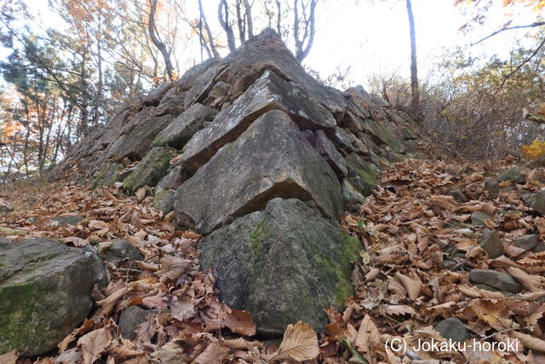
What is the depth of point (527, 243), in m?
2.184
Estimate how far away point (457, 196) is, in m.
3.314
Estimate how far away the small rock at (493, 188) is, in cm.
328.7
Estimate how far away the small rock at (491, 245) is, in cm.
219.3
